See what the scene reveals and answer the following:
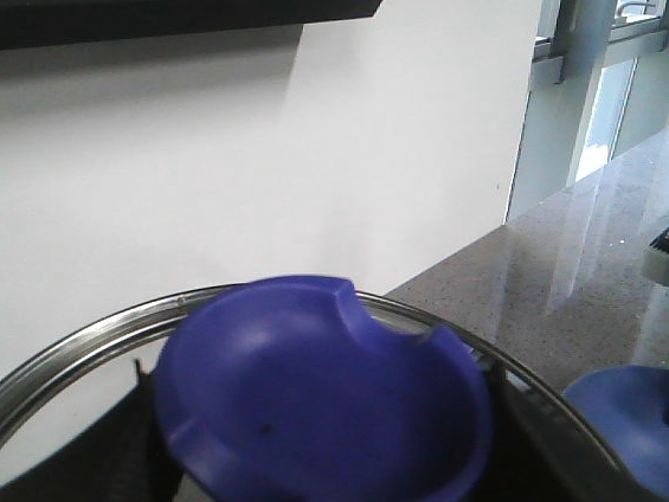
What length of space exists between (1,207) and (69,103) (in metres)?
0.067

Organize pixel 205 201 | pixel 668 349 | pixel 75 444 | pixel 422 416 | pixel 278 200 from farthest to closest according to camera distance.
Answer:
pixel 668 349
pixel 278 200
pixel 205 201
pixel 422 416
pixel 75 444

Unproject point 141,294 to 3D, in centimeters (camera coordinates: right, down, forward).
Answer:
(-13.2, 3.0, 40.1)

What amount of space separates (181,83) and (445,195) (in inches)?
14.87

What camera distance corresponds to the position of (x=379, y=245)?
0.607m

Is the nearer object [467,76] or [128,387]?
[128,387]

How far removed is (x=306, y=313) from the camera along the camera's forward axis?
0.413 feet

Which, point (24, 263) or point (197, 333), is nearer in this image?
point (197, 333)

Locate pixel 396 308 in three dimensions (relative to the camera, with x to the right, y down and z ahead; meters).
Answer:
(0.022, 0.020, 0.207)

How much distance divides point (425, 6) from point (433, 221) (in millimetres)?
242

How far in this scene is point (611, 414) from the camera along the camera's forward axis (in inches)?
17.24

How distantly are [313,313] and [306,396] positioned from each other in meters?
0.019

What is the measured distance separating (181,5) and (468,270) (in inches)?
19.60

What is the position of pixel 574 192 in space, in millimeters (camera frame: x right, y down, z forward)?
(376, -92, 921)

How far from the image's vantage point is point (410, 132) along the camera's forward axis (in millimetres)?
569

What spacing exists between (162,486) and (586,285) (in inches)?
26.10

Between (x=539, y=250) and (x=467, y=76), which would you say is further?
(x=539, y=250)

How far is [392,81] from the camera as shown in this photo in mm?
521

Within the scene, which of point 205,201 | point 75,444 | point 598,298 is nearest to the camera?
point 75,444

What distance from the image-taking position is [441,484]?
0.319 feet

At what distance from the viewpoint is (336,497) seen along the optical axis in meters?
0.098

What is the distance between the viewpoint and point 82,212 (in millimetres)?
349

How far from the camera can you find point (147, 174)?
374mm
